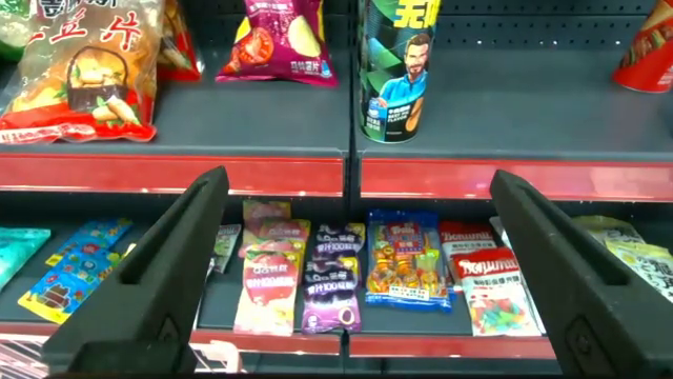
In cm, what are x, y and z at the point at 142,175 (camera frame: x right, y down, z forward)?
(-20.5, -2.4, 36.8)

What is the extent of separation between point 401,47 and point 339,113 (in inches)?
5.17

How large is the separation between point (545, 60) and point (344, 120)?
14.31 inches

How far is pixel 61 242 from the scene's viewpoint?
2.893 ft

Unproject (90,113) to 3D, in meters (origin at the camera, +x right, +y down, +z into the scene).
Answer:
(-0.261, -0.091, 0.368)

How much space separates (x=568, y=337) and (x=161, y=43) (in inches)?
21.07

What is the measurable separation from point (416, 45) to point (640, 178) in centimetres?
26.5

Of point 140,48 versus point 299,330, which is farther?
point 299,330

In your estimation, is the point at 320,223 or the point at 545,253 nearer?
the point at 545,253

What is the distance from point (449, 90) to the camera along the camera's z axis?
45.9 cm

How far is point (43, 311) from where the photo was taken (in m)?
0.736

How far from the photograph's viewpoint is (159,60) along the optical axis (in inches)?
18.69

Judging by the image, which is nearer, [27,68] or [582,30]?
[27,68]

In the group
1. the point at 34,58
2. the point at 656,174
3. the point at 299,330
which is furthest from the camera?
the point at 299,330

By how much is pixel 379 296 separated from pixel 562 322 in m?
0.598

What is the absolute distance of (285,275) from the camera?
693 millimetres

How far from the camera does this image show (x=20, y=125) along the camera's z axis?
0.376 m

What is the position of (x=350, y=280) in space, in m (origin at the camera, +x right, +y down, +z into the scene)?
(0.033, 0.169, 0.703)

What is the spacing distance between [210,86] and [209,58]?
8.5 centimetres

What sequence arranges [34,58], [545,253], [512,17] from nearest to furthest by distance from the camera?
1. [545,253]
2. [34,58]
3. [512,17]

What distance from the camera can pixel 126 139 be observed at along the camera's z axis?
0.376 m

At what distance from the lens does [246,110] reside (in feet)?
1.382

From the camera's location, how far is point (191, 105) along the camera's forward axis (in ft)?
1.416
